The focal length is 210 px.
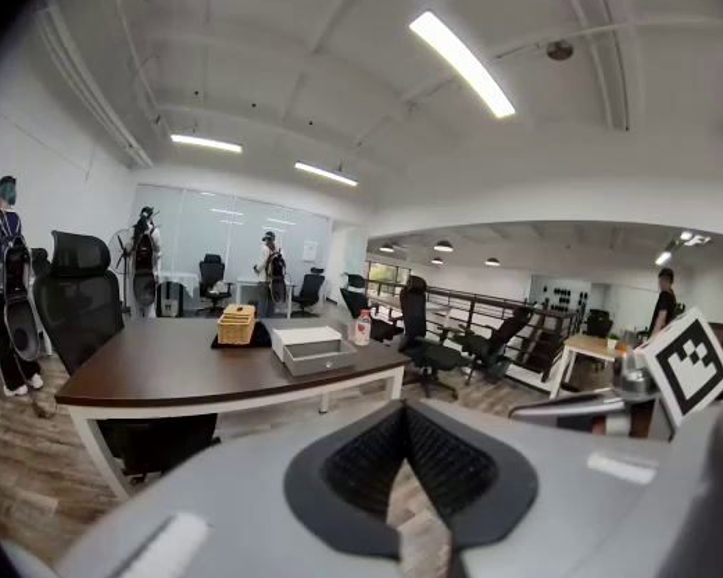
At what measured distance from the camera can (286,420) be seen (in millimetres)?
1334

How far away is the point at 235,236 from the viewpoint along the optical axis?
12.992 ft

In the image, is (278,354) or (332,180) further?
(332,180)

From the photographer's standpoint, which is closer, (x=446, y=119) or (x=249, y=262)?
(x=446, y=119)

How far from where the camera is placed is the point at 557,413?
0.11 meters

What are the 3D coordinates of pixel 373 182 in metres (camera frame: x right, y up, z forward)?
(0.257, 2.708, 5.017)

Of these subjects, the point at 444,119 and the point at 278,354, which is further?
the point at 444,119

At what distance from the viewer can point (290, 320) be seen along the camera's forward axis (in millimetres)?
1265

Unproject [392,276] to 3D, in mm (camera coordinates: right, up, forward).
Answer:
(861, 362, 5899)

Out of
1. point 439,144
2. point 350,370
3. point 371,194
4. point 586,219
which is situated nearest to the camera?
point 350,370

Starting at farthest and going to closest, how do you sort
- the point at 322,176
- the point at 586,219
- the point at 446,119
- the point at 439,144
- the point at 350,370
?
the point at 322,176, the point at 439,144, the point at 446,119, the point at 586,219, the point at 350,370

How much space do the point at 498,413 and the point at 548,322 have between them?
1.65 meters

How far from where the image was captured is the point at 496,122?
218.9 centimetres

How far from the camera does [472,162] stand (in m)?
2.76

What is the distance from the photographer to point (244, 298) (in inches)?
147.77

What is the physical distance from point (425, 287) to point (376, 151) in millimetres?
3415

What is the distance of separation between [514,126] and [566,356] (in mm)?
3088

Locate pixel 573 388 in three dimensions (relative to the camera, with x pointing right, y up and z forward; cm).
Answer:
(206.9, -99.2, 129.7)

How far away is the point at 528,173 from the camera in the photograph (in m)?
2.00

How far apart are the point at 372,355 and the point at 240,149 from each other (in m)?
3.93

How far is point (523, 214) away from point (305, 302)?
402.1cm

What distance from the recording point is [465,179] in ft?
9.45

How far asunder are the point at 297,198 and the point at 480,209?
146.57 inches
